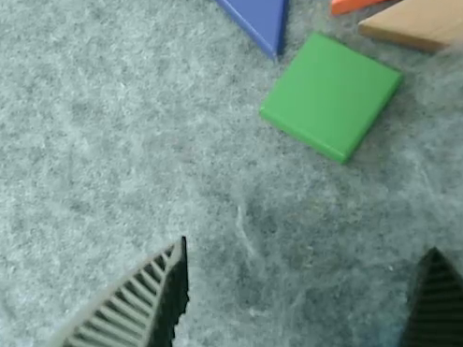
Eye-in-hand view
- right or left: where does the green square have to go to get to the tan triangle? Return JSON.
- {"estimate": "right"}
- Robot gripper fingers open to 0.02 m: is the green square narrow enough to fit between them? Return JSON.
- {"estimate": false}
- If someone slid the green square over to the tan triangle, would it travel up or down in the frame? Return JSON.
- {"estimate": "up"}
